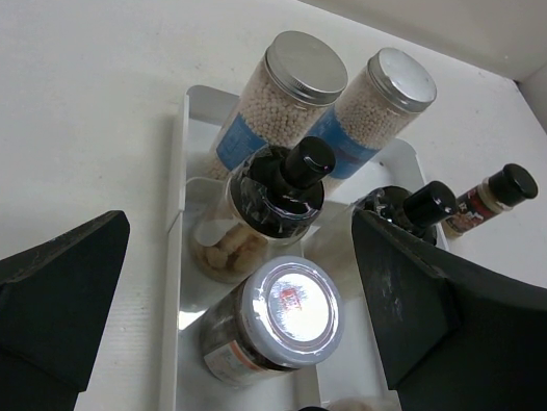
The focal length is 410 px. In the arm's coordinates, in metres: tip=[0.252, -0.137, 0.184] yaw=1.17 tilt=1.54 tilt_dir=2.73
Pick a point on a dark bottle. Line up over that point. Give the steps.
Dark bottle: at (269, 203)
Spot straight below the gripper: (137, 342)
Offset right in the image ~ 0.043 m
Offset up in the image ~ 0.055 m
Image right, in the arm's axes = (cos(yaw), sin(yaw)) = (cos(1.17), sin(1.17)) = (0.390, 0.921)
Image up, in the arm's axes = (-sin(yaw), cos(yaw)) = (-0.921, 0.390)
Move = offset right * image right + offset up * image up = 0.043 * (0.390, 0.921) + 0.055 * (-0.921, 0.390) = (-0.034, 0.061) m
Goal = tip + move = (0.252, -0.137) + (-0.034, 0.061) = (0.218, -0.076) m
Distance to move = sqrt((-0.034)**2 + 0.061**2) = 0.070 m
Lined up already (within 0.02 m)? 0.070 >= 0.02, so no
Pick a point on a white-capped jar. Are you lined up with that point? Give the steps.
White-capped jar: at (276, 326)
Spot straight below the gripper: (137, 342)
Offset right in the image ~ 0.054 m
Offset up in the image ~ -0.010 m (as if seen from straight overhead; perspective puts the point's pixel above the landing spot)
Image right, in the arm's axes = (cos(yaw), sin(yaw)) = (cos(1.17), sin(1.17)) = (0.390, 0.921)
Image up, in the arm's axes = (-sin(yaw), cos(yaw)) = (-0.921, 0.390)
Move = offset right * image right + offset up * image up = 0.054 * (0.390, 0.921) + (-0.010) * (-0.921, 0.390) = (0.030, 0.046) m
Goal = tip + move = (0.252, -0.137) + (0.030, 0.046) = (0.282, -0.091) m
Distance to move = sqrt(0.030**2 + 0.046**2) = 0.055 m
Lined up (within 0.02 m)? 0.055 >= 0.02, so no
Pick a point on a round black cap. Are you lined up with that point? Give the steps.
Round black cap: at (512, 184)
Spot straight below the gripper: (137, 342)
Offset right in the image ~ 0.313 m
Offset up in the image ~ 0.153 m
Image right, in the arm's axes = (cos(yaw), sin(yaw)) = (cos(1.17), sin(1.17)) = (0.390, 0.921)
Image up, in the arm's axes = (-sin(yaw), cos(yaw)) = (-0.921, 0.390)
Move = offset right * image right + offset up * image up = 0.313 * (0.390, 0.921) + 0.153 * (-0.921, 0.390) = (-0.019, 0.348) m
Goal = tip + move = (0.252, -0.137) + (-0.019, 0.348) = (0.233, 0.211) m
Distance to move = sqrt((-0.019)**2 + 0.348**2) = 0.349 m
Lined up (within 0.02 m)? 0.349 >= 0.02, so no
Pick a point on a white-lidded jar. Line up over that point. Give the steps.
White-lidded jar: at (394, 88)
Spot straight below the gripper: (137, 342)
Offset right in the image ~ 0.129 m
Offset up in the image ~ 0.155 m
Image right, in the arm's axes = (cos(yaw), sin(yaw)) = (cos(1.17), sin(1.17)) = (0.390, 0.921)
Image up, in the arm's axes = (-sin(yaw), cos(yaw)) = (-0.921, 0.390)
Move = offset right * image right + offset up * image up = 0.129 * (0.390, 0.921) + 0.155 * (-0.921, 0.390) = (-0.092, 0.179) m
Goal = tip + move = (0.252, -0.137) + (-0.092, 0.179) = (0.160, 0.042) m
Distance to move = sqrt((-0.092)**2 + 0.179**2) = 0.201 m
Lined up already (within 0.02 m)? 0.201 >= 0.02, so no
